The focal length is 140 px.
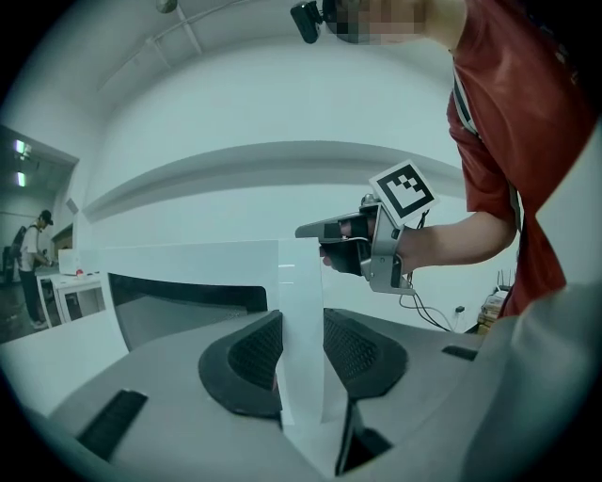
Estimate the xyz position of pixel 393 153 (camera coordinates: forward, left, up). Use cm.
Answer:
(64.8, -51.5, 48.4)

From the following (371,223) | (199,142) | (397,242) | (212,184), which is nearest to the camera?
(397,242)

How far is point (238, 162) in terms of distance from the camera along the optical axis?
71.4 cm

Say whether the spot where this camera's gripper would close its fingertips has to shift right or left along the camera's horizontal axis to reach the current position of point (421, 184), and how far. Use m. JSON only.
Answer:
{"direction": "right", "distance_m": 0.138}

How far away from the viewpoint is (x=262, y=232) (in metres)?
0.739

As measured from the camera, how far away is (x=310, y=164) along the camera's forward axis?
0.751 metres

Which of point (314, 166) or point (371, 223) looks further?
point (314, 166)

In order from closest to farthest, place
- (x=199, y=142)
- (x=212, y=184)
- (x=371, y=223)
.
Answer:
(x=371, y=223) → (x=199, y=142) → (x=212, y=184)

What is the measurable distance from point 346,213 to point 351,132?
429 mm

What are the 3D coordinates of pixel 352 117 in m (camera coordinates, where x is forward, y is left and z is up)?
(0.604, -0.271, 0.664)

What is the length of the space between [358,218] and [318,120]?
28.33 inches

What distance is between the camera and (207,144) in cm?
57.3

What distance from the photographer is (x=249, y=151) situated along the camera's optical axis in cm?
62.3

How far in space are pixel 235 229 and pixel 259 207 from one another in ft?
0.576

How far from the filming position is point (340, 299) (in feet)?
2.306

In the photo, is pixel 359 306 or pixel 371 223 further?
pixel 359 306

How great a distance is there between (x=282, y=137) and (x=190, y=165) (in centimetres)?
55.4

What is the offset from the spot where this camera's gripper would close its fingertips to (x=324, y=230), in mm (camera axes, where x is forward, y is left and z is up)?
(76, -21, 66)

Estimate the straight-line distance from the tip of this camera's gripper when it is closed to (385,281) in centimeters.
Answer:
11.8

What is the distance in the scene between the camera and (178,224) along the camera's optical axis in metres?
0.721

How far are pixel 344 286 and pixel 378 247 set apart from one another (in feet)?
1.995

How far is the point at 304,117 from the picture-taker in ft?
1.949

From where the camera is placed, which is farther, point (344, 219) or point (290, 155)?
point (290, 155)

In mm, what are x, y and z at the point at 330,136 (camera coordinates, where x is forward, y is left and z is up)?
(592, -137, 497)

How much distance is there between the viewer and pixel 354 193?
75.9 centimetres

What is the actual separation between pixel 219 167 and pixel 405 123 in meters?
1.179

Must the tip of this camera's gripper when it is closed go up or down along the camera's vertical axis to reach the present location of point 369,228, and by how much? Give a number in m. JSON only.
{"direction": "up", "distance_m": 0.068}
